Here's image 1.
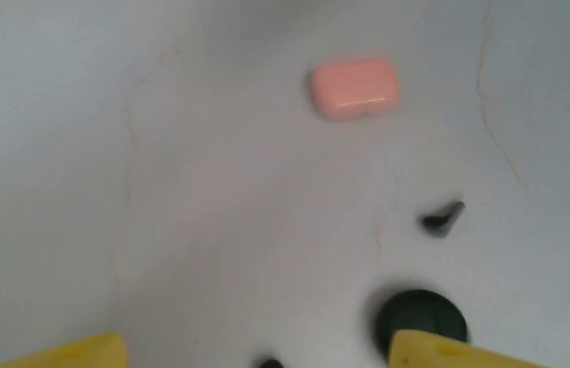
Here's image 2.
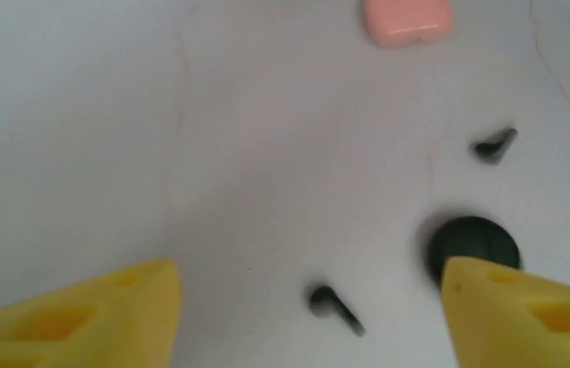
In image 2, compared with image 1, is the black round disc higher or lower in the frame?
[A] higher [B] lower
A
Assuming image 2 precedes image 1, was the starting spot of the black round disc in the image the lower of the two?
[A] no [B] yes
A
